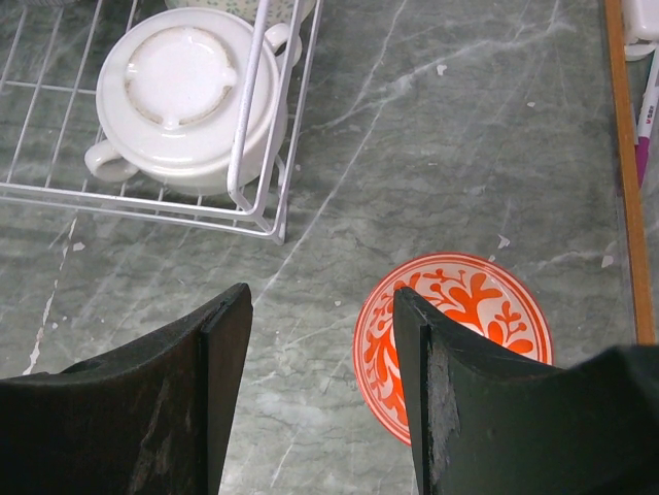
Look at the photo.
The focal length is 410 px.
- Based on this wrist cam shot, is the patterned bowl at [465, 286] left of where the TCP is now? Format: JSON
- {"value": false}
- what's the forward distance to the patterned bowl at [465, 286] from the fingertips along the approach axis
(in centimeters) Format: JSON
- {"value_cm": 6.4}
